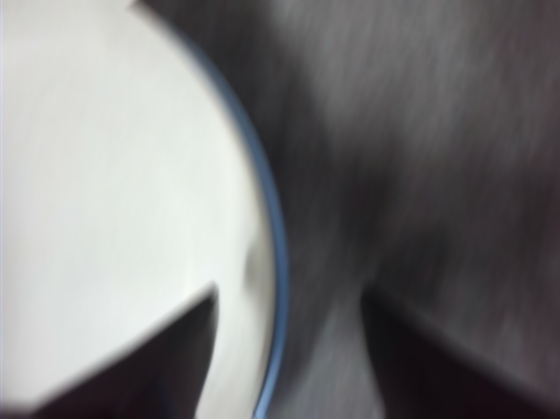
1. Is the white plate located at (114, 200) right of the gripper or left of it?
Left.
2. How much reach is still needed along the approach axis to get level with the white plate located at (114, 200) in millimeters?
39 mm.
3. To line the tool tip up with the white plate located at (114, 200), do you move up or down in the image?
Up.
